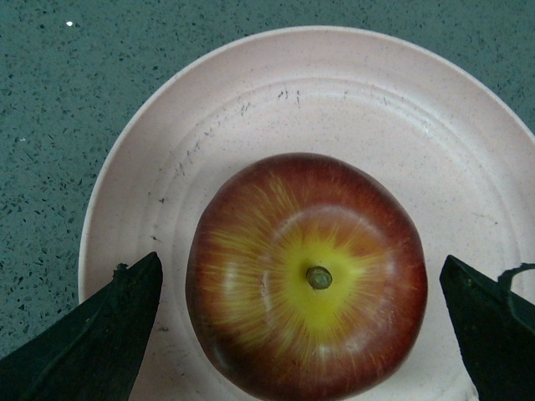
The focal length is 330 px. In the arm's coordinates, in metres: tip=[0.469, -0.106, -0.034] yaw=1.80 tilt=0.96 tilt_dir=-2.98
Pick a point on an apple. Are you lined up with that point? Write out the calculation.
Apple: at (307, 279)
Where the gripper would land if lowered vertically: (300, 266)
Error right in the image: about 0.000 m
Error up in the image: about -0.006 m
Image right, in the arm's axes = (cos(yaw), sin(yaw)) = (cos(1.80), sin(1.80)) = (-0.227, 0.974)
Image up, in the arm's axes = (-sin(yaw), cos(yaw)) = (-0.974, -0.227)
Move = error right * image right + error up * image up = 0.000 * (-0.227, 0.974) + (-0.006) * (-0.974, -0.227) = (0.006, 0.001) m
New position = tip + move = (0.469, -0.106) + (0.006, 0.001) = (0.475, -0.105) m
Distance to move = sqrt(0.006^2 + 0.001^2) = 0.006 m
Lined up (within 0.02 m)? 0.006 < 0.02, so yes
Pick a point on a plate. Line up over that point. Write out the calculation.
Plate: at (363, 98)
Where the gripper would land if lowered vertically: (300, 266)
Error right in the image: about 0.045 m
Error up in the image: about 0.104 m
Image right, in the arm's axes = (cos(yaw), sin(yaw)) = (cos(1.80), sin(1.80)) = (-0.227, 0.974)
Image up, in the arm's axes = (-sin(yaw), cos(yaw)) = (-0.974, -0.227)
Move = error right * image right + error up * image up = 0.045 * (-0.227, 0.974) + 0.104 * (-0.974, -0.227) = (-0.112, 0.020) m
New position = tip + move = (0.469, -0.106) + (-0.112, 0.020) = (0.357, -0.086) m
Distance to move = sqrt((-0.112)^2 + 0.020^2) = 0.114 m
Lined up to begin with (within 0.02 m)? 0.114 >= 0.02, so no
